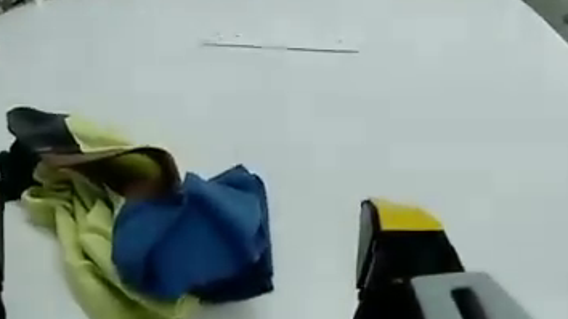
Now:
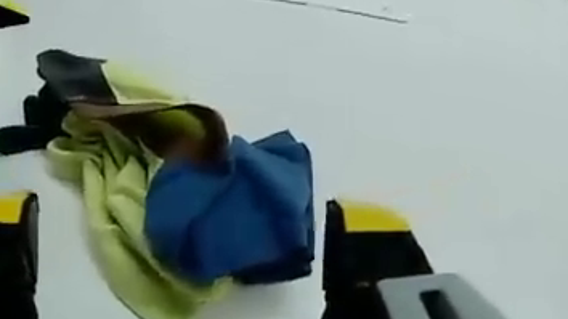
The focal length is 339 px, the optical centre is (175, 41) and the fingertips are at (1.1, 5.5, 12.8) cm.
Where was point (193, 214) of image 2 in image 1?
[152, 242]
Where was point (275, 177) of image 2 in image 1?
[228, 206]
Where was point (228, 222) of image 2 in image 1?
[187, 247]
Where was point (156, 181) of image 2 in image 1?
[120, 218]
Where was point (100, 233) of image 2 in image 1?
[75, 268]
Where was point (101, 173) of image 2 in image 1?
[72, 216]
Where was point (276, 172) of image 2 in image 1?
[230, 201]
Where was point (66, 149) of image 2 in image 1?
[39, 197]
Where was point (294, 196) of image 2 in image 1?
[246, 221]
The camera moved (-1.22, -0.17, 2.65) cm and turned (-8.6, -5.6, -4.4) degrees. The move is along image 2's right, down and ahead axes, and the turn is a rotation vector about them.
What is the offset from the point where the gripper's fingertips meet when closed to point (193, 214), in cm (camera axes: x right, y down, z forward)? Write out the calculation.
Match in image 1: (152, 242)
Lens distortion: too large to triangulate
Depth by eye ≈ 14.8 cm
Right of the camera ≈ 0.8 cm
Down from the camera ≈ 8.4 cm
Offset = (right, down, depth) − fingertips = (0.8, 8.4, 14.8) − (1.1, 5.5, 12.8) = (-0.3, 2.9, 2.0) cm
Between the fingers? no
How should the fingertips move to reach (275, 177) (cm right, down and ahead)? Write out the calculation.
Match in image 1: (228, 206)
Lens distortion: too large to triangulate
Depth by eye ≈ 16.8 cm
Right of the camera ≈ 5.4 cm
Down from the camera ≈ 7.4 cm
Offset = (right, down, depth) − fingertips = (5.4, 7.4, 16.8) − (1.1, 5.5, 12.8) = (4.3, 1.9, 4.0) cm
Between the fingers? no
